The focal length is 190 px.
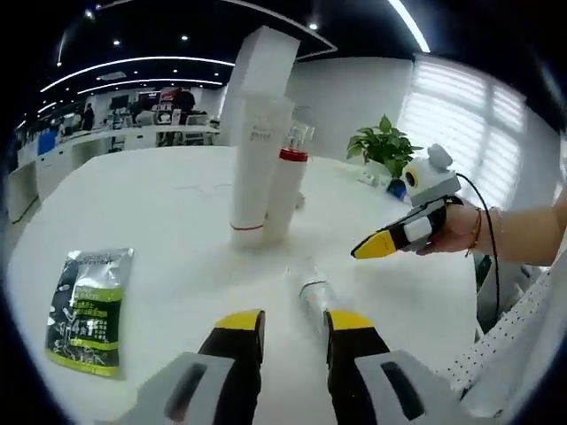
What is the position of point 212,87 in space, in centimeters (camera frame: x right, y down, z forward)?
(-233.5, -401.8, 401.0)

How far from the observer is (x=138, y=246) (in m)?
0.18

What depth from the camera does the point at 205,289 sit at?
0.544 ft

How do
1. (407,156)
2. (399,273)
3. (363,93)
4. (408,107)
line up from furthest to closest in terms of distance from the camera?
(363,93), (408,107), (407,156), (399,273)

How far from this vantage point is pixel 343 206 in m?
0.48

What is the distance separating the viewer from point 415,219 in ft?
0.60

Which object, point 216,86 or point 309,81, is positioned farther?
point 216,86

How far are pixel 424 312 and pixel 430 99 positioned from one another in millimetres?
2542

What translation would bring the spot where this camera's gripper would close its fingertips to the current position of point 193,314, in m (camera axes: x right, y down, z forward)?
(-0.086, 0.030, 0.013)

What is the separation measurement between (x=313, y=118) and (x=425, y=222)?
10.082 feet

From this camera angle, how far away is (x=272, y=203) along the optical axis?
9.31 inches

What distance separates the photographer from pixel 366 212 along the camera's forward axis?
1.602 feet

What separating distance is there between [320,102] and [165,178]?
2959mm

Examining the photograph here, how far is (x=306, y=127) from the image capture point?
8.09 inches

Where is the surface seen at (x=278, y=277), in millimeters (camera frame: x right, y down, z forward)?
(-15, 61, 209)

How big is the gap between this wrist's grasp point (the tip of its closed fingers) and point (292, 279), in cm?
8.1

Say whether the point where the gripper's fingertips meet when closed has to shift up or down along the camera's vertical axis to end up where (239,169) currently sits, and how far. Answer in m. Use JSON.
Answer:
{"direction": "up", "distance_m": 0.108}

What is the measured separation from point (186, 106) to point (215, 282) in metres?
3.56

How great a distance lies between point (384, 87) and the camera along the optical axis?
176.7 centimetres

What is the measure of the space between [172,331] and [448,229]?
12.80 inches

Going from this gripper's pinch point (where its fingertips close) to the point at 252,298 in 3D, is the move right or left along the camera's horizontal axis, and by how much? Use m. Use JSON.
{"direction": "left", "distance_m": 0.036}

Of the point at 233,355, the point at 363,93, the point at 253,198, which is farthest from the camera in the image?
the point at 363,93

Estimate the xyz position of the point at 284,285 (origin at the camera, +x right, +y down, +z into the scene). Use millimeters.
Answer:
(-8, 68, 200)

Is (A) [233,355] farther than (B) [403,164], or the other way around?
(B) [403,164]

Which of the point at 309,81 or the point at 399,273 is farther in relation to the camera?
the point at 309,81

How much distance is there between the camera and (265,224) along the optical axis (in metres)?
0.25

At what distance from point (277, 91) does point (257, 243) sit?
2.80 meters
